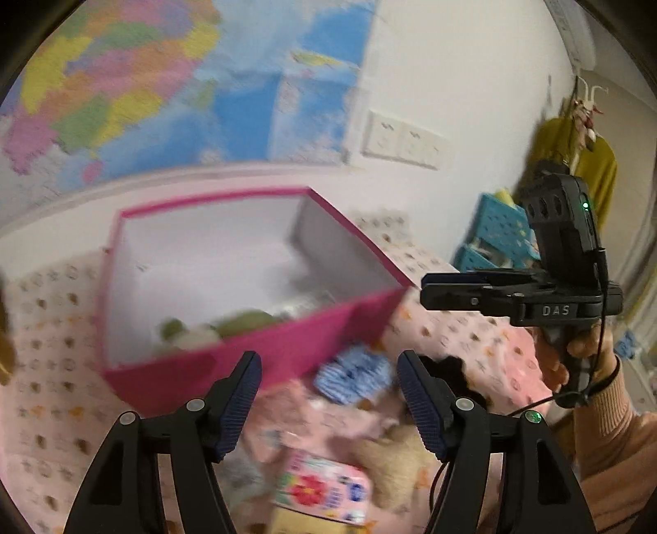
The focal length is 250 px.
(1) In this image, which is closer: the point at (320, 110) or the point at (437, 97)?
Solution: the point at (320, 110)
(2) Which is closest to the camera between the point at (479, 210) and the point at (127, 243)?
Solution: the point at (127, 243)
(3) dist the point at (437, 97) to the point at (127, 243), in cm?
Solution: 63.4 centimeters
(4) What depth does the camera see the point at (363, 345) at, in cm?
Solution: 27.3 centimeters
